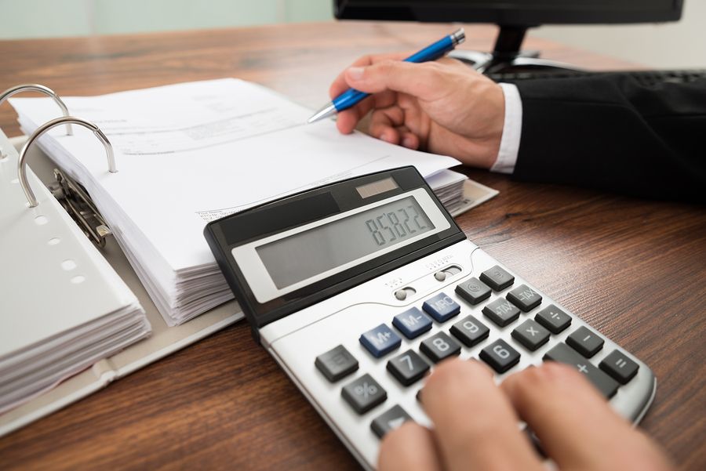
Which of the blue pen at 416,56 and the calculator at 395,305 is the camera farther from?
blue pen
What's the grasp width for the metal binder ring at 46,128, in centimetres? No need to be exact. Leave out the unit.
4
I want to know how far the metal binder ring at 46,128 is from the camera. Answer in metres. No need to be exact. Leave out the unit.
0.26
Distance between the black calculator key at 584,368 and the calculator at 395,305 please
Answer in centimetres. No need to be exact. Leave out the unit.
7
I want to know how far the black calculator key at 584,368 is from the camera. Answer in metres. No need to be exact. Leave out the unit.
0.23
